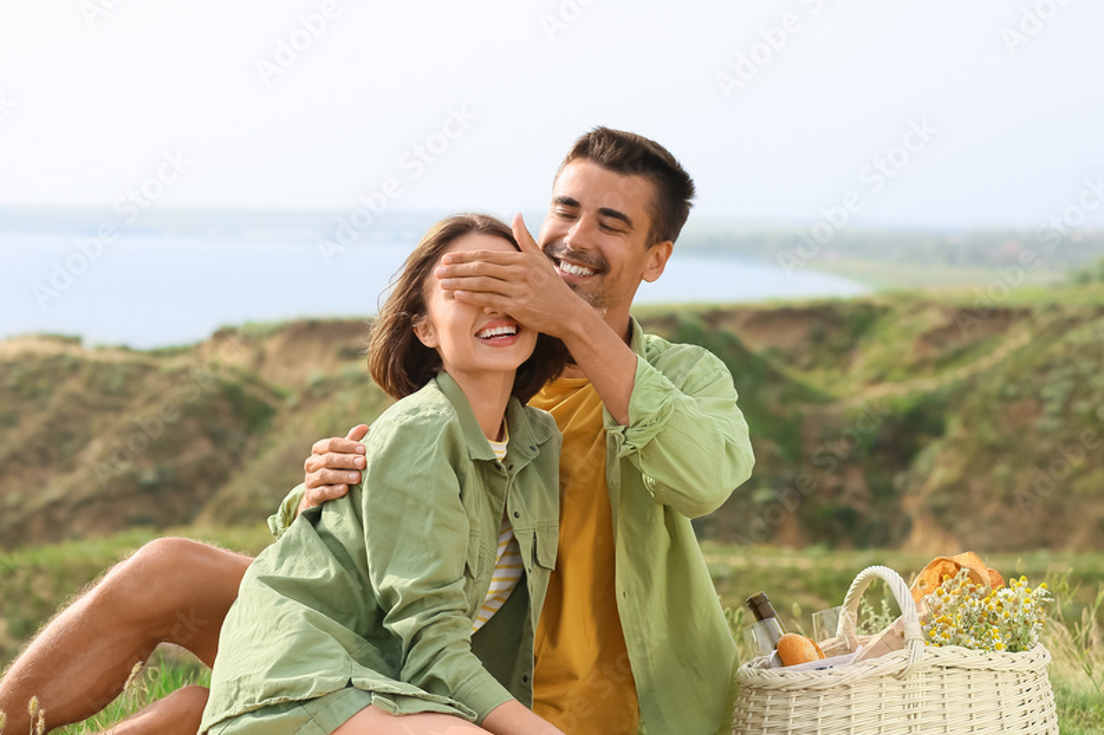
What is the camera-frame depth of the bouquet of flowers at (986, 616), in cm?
354.1
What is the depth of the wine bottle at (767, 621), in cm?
376.6
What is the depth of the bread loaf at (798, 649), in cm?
360.4
